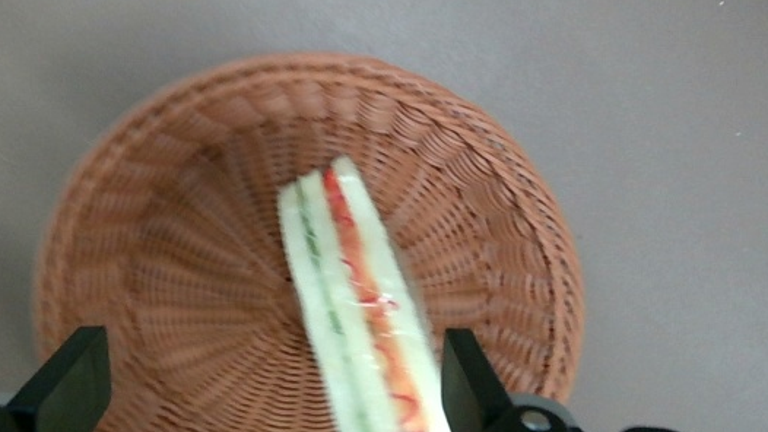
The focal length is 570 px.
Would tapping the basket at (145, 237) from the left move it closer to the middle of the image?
yes
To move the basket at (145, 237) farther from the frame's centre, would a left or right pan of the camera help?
right
